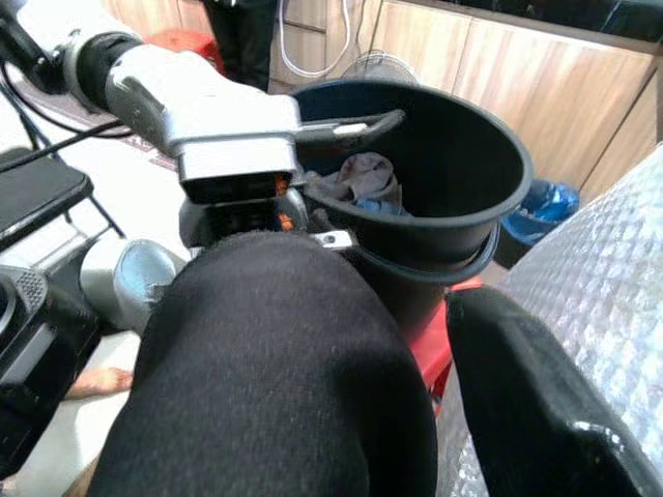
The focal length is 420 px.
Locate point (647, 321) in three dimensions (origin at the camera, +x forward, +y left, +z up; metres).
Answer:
(0.138, -0.106, -0.023)

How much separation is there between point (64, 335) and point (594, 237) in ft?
1.133

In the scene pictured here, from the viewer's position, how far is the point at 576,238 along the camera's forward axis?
22.2cm

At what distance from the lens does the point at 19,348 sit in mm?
263

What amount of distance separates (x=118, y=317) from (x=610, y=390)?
14.42 inches

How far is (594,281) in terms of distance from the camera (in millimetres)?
178

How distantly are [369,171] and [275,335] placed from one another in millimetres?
532

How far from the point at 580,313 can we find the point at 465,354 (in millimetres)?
109

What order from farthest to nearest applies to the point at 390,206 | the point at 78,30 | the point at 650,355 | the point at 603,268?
the point at 390,206 → the point at 78,30 → the point at 603,268 → the point at 650,355

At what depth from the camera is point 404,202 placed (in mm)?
619

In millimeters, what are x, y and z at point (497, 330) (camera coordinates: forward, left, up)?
(76, -31, -14)

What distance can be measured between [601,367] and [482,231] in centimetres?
24.1

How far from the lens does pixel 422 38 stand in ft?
3.994

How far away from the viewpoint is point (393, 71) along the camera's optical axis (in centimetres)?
132.4

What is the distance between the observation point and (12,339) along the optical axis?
26.1 centimetres

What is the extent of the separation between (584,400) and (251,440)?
0.052 metres

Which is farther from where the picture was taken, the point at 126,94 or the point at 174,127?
the point at 126,94

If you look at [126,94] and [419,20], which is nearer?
[126,94]

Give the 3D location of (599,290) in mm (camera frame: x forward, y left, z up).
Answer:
(171, -112, -16)

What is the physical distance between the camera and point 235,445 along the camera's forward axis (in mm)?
68

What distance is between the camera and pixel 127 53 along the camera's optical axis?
245 mm

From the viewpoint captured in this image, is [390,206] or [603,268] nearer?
[603,268]

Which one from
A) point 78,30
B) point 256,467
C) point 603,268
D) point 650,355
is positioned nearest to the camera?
point 256,467
